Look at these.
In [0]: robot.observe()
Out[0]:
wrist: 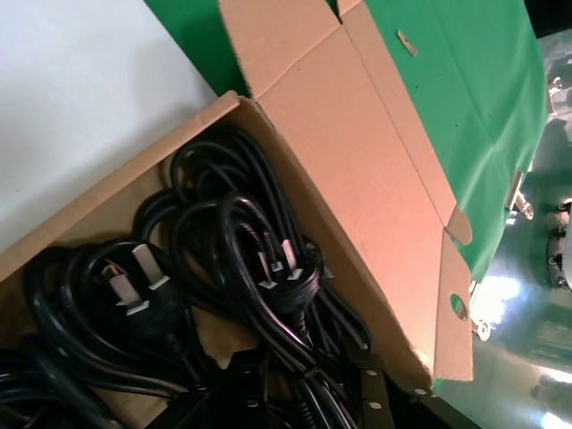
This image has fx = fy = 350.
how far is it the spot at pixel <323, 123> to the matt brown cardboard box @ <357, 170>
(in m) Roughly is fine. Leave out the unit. 0.04
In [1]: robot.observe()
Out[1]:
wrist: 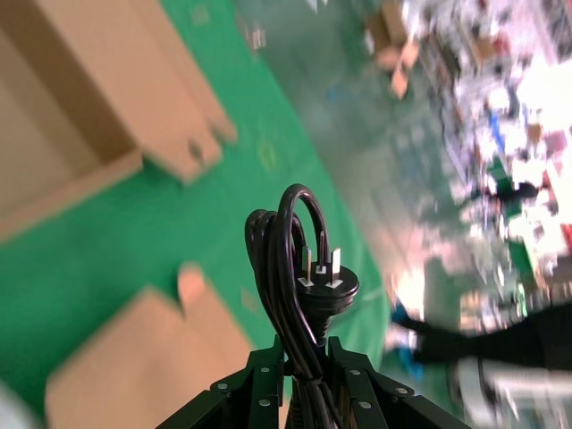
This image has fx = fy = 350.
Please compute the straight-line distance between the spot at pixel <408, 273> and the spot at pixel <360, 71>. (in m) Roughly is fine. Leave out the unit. 2.18
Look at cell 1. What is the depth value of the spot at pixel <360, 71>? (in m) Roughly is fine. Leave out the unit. 3.76
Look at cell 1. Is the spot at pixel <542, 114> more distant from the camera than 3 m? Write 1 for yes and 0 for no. 1
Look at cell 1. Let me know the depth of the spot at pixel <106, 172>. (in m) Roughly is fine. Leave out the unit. 0.31
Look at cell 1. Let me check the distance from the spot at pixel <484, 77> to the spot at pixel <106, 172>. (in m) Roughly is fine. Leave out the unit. 6.96
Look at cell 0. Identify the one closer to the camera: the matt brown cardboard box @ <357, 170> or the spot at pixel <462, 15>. matt brown cardboard box @ <357, 170>
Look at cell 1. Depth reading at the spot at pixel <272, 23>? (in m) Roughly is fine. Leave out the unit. 2.52
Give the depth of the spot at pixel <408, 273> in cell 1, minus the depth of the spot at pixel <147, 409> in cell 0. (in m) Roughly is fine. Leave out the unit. 3.20
